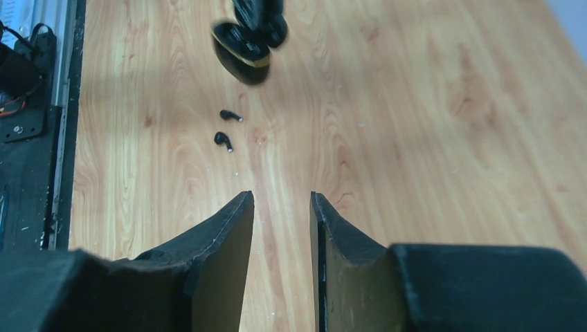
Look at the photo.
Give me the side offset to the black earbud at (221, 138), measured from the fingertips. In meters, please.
Probably 0.089 meters left.
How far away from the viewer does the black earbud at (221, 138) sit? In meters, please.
Close to 0.403 meters.
